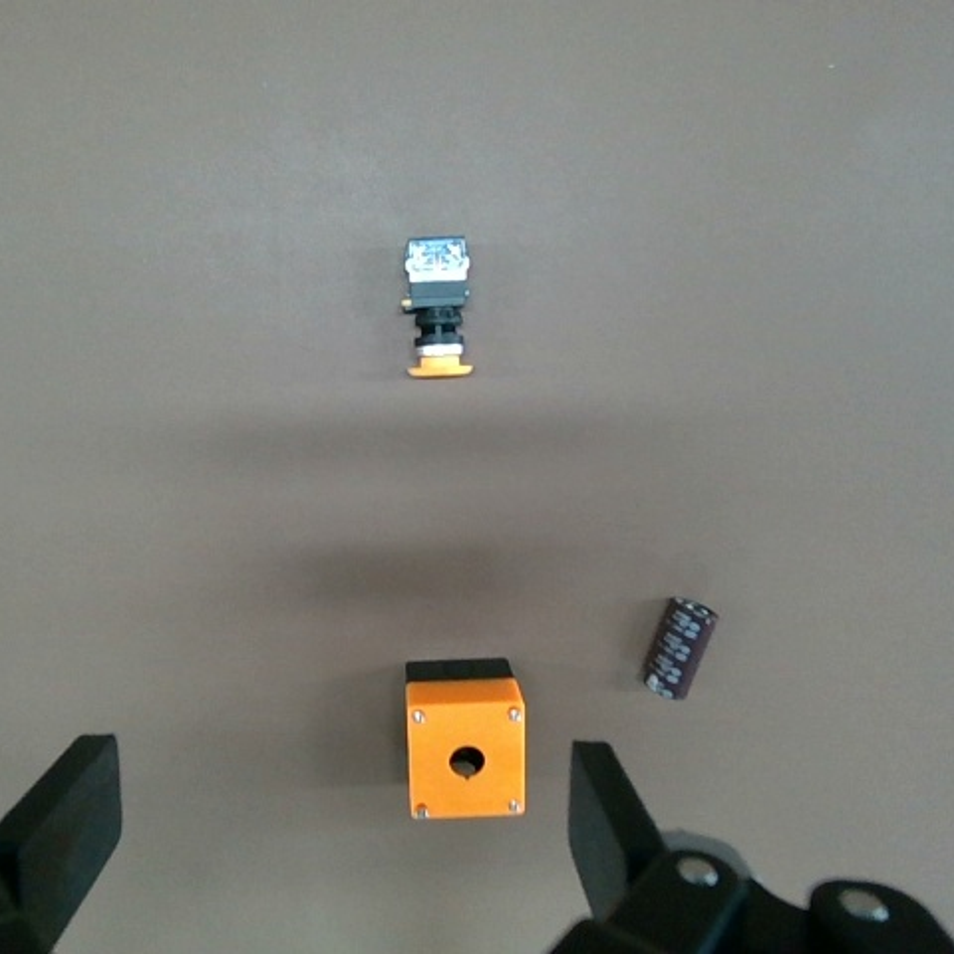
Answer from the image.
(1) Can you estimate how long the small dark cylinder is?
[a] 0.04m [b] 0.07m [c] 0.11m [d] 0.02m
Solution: [b] 0.07m
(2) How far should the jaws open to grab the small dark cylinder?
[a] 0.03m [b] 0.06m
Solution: [a] 0.03m
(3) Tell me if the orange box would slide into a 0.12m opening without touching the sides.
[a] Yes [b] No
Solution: [a] Yes
